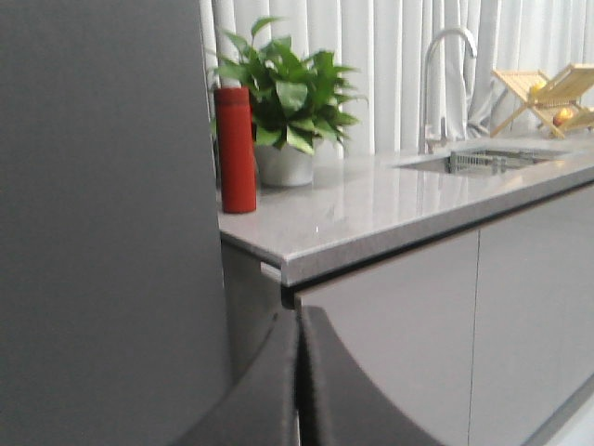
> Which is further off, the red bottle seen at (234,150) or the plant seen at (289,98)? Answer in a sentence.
Measured from the camera, the farther of the red bottle seen at (234,150) and the plant seen at (289,98) is the plant.
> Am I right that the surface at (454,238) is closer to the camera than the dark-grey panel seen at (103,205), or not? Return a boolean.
False
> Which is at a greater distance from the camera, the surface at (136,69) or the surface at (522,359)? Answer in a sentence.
In terms of distance to the camera, between the surface at (136,69) and the surface at (522,359) the larger belongs to the surface at (522,359).
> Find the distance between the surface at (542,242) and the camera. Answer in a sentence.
The z-distance from the camera to the surface at (542,242) is 120.4cm.
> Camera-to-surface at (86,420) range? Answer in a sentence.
Along the camera's viewing axis, the surface at (86,420) is 54.5cm out.
